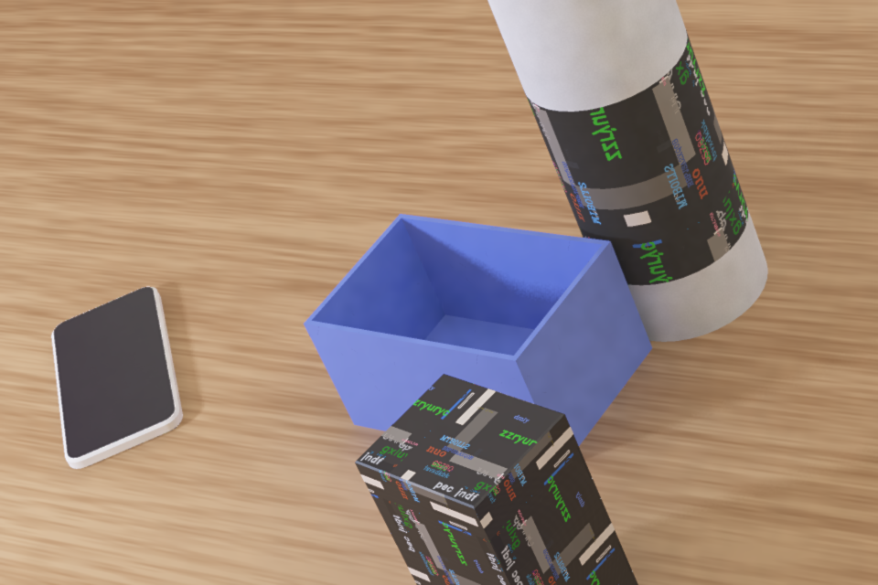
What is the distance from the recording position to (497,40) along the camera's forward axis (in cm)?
157.1

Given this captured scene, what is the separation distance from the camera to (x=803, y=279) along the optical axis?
1.26 meters

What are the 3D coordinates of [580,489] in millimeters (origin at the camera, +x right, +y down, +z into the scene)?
(63, 89, 1055)

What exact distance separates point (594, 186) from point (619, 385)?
0.11 metres

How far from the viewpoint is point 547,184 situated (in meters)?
1.42

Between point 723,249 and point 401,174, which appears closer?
point 723,249

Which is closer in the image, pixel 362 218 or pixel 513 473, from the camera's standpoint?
pixel 513 473

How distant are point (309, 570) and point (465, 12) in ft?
1.74

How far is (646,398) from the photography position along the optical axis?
122.8 centimetres

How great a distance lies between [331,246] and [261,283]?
1.93 inches

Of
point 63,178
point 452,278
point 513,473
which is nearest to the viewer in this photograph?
point 513,473

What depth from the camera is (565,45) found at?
114.6 cm

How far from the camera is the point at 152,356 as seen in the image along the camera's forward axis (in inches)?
55.36

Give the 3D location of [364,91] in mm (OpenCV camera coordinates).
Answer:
(-50, -135, 1580)

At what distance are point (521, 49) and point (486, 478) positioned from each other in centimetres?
24.8

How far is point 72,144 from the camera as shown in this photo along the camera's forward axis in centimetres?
166.8

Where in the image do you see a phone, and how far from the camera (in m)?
(115, 377), 1.402 m

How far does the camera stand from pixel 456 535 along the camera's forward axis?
1039 mm
